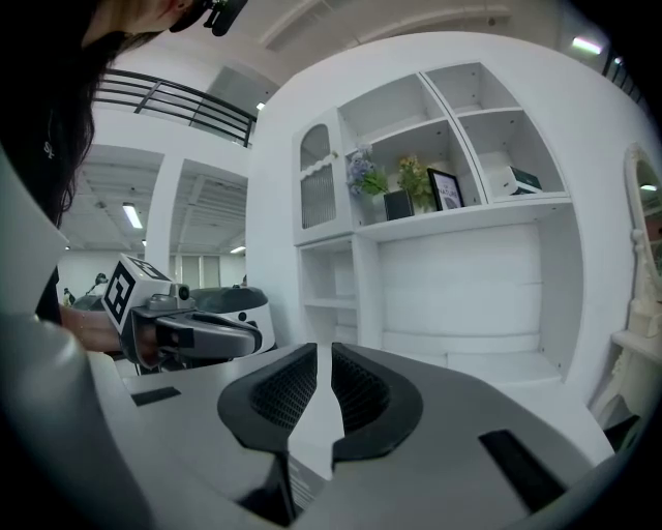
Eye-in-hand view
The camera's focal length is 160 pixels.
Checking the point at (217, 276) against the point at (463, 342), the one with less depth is the point at (463, 342).
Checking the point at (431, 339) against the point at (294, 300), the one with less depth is the point at (431, 339).
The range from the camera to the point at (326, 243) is 591 mm.
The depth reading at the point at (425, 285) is 583 mm.
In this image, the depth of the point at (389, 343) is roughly 656 mm.
